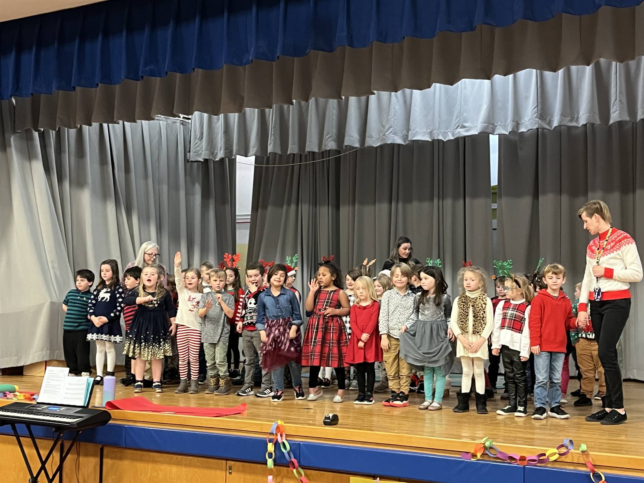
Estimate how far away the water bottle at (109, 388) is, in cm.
475.4
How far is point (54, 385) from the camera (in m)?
4.297
